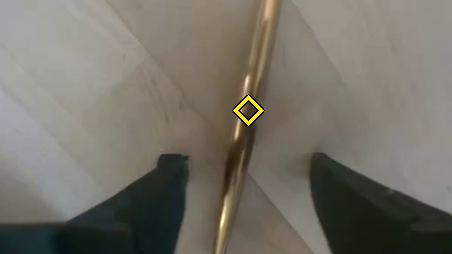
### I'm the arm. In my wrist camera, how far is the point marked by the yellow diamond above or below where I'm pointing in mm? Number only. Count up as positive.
+30

